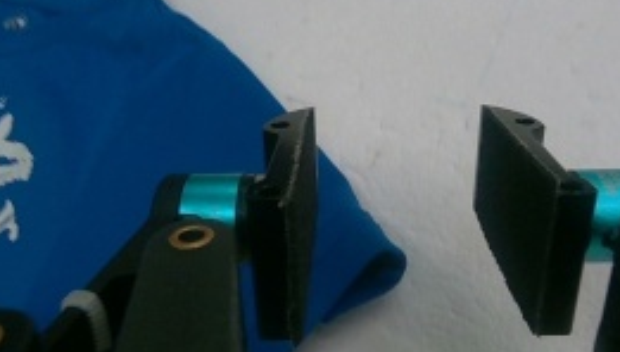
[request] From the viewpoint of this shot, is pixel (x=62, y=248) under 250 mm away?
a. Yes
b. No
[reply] a
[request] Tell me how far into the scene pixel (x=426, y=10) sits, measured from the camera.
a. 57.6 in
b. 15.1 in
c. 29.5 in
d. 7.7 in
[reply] d
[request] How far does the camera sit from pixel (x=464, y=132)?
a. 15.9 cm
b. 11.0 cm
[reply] a
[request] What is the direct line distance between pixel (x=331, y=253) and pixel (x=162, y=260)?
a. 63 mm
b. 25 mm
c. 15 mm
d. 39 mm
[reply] a
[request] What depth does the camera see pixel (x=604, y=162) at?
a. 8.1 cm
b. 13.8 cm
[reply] b
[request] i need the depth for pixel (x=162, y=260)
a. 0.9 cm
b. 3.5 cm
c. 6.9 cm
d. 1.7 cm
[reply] c
